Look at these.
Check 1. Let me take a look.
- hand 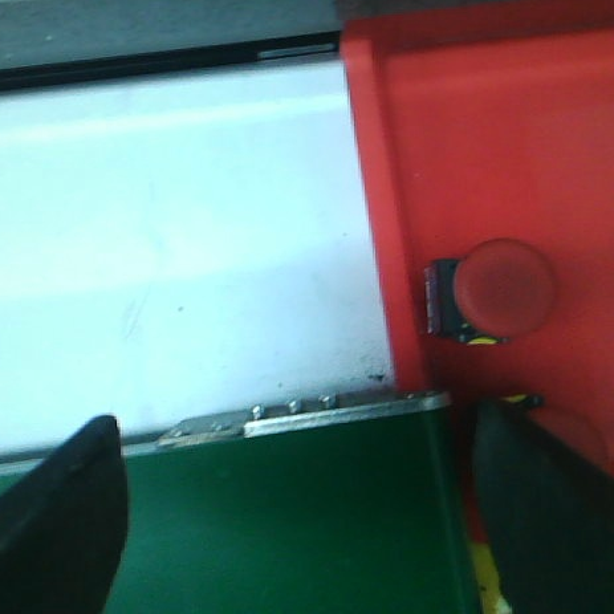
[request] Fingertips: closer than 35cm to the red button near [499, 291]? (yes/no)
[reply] Yes
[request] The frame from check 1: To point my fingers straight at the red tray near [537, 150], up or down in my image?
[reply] The gripper should go up.
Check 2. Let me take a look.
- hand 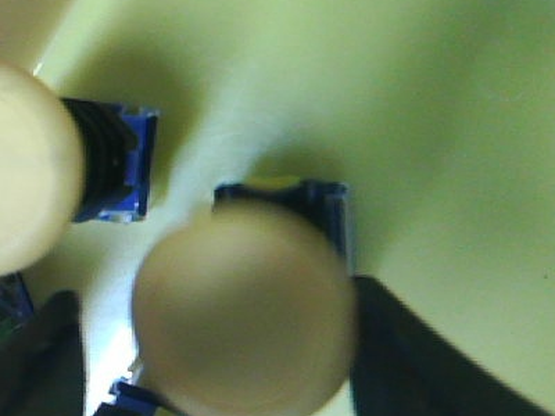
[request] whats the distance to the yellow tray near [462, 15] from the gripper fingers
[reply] That's about 11.1cm.
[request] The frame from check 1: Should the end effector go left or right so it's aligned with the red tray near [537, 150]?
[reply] From what I can see, right.
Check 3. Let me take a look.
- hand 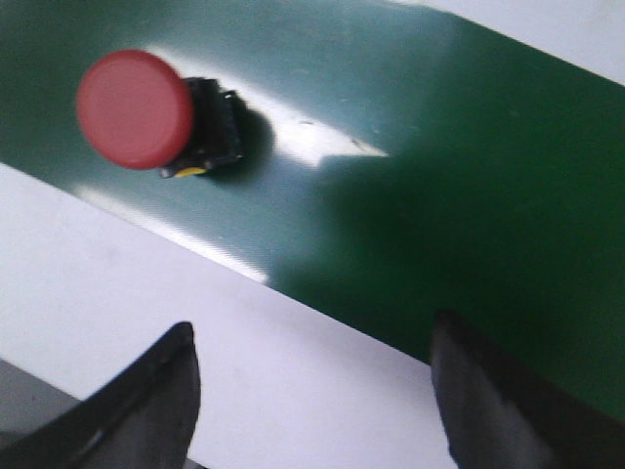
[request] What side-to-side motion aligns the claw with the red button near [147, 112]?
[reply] From here, 5.7cm to the left.
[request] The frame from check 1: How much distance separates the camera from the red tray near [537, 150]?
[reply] I'd say 32.5cm.
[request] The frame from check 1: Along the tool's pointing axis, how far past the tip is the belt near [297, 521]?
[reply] Around 9.5cm forward.
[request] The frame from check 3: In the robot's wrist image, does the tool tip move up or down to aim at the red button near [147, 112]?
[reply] The gripper should go up.
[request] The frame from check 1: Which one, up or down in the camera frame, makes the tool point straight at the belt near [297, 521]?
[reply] In the picture, down.
